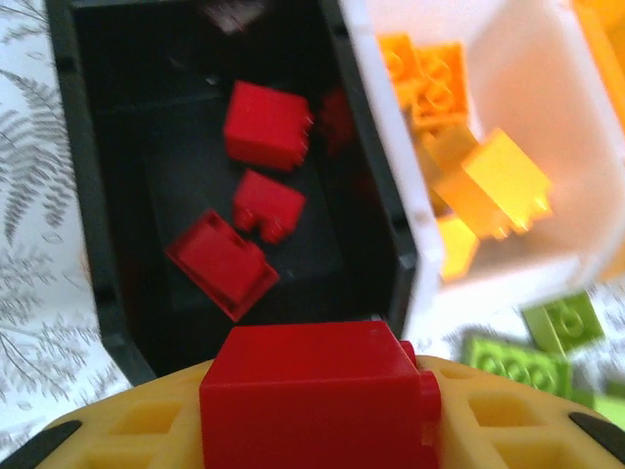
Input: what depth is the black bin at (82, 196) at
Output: 0.137 meters
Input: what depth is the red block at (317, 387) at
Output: 0.062 meters
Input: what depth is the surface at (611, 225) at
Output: 0.188 meters
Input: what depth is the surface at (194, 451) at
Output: 0.062 meters
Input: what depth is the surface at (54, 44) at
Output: 0.145 meters
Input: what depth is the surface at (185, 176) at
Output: 0.219 meters
